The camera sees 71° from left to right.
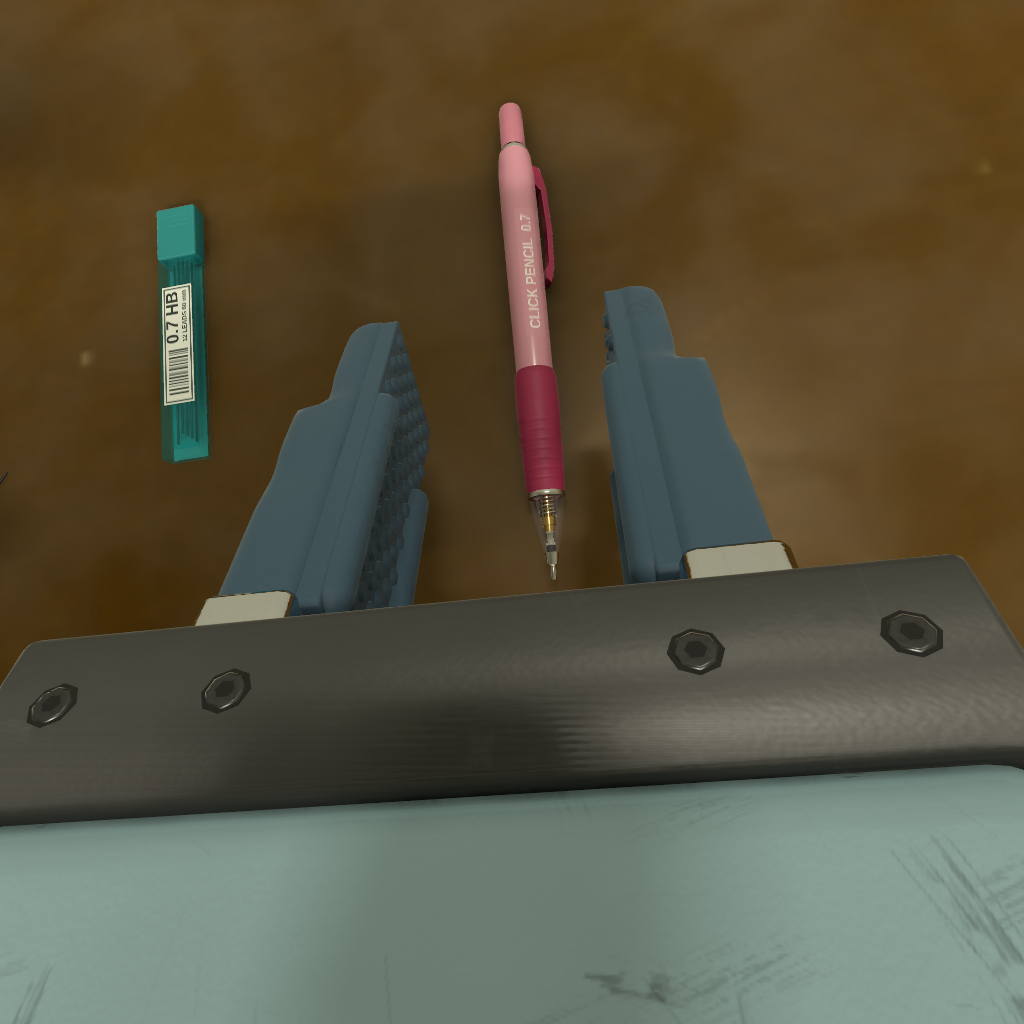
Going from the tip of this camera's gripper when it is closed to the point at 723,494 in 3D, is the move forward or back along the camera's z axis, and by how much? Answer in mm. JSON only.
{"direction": "back", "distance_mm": 61}

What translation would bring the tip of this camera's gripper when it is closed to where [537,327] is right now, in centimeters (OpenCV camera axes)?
(0.7, -2.1, 4.9)

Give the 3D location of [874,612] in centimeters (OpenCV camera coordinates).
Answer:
(3.1, 0.9, 6.2)

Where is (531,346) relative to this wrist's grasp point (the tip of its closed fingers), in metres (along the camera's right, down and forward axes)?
(0.006, -0.015, 0.048)

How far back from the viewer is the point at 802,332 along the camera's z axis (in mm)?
200

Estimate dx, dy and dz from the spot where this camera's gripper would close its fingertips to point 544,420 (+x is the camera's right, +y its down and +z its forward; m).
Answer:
(0.009, 0.006, 0.043)

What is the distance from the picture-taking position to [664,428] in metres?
0.10

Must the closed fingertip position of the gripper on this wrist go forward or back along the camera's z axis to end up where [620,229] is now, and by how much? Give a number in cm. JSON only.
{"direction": "forward", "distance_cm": 6.3}

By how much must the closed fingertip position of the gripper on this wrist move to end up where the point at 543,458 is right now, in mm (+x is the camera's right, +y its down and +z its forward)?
(9, 16, 41)

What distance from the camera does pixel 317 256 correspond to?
0.739 feet

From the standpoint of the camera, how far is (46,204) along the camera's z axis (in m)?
0.24

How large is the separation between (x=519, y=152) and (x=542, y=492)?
0.10 m

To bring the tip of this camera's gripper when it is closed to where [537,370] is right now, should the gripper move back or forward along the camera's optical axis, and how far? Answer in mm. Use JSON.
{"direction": "forward", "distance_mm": 46}

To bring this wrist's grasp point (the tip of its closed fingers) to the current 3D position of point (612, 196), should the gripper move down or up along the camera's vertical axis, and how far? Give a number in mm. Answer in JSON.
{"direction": "up", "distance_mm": 65}

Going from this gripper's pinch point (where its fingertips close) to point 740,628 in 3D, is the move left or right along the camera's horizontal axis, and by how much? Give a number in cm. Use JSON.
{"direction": "right", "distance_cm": 2.0}

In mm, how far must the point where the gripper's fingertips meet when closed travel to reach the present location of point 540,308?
58

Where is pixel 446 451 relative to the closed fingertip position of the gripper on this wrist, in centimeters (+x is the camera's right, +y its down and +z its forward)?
(-1.9, 1.3, 5.7)

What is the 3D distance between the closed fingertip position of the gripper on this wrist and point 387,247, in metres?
0.10
